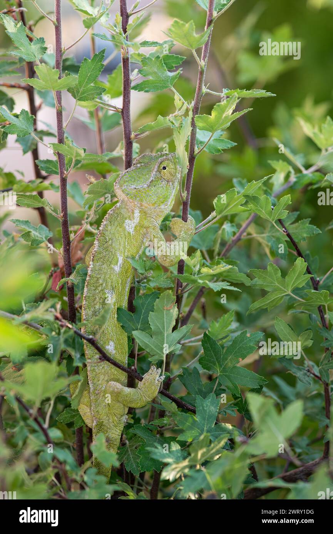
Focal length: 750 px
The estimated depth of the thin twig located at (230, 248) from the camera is 0.414 m.
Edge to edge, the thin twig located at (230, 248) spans 0.003 m.
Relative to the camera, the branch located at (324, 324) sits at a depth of 0.371 m.
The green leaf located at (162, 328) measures 0.031 m across.
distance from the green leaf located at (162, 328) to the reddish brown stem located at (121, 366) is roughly 0.026 m
